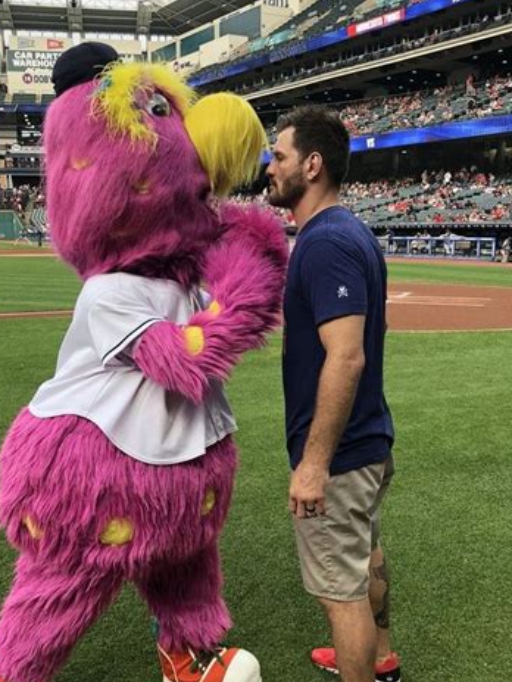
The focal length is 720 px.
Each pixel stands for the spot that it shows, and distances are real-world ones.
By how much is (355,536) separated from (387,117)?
42.8m

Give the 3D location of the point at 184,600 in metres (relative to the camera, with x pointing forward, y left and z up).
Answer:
(2.44, 0.24, -0.88)

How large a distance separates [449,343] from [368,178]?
3694 centimetres

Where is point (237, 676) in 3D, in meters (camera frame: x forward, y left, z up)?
(2.32, 0.06, -1.09)

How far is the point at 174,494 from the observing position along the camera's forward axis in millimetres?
2069

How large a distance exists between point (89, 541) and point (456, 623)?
5.20 feet

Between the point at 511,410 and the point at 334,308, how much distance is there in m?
4.39

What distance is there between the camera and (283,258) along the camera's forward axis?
2.30 meters

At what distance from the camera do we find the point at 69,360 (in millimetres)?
2155

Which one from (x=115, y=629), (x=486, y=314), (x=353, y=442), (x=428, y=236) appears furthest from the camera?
(x=428, y=236)

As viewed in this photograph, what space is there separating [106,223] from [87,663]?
1.56 m

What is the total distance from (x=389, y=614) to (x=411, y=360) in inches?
217

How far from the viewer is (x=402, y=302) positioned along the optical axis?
13.2 meters

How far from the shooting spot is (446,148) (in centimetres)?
3998

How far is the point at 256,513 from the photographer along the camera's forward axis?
388 centimetres

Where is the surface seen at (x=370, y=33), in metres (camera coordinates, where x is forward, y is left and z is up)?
(41.99, -6.48, 17.51)

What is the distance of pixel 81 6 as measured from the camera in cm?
6738

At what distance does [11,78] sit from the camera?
2619 inches

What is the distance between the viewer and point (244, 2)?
61490 millimetres

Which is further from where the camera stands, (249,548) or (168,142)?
(249,548)

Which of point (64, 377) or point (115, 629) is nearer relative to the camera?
point (64, 377)

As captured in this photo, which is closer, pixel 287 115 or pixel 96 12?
pixel 287 115

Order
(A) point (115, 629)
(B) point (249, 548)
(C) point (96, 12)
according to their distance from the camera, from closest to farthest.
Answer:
1. (A) point (115, 629)
2. (B) point (249, 548)
3. (C) point (96, 12)
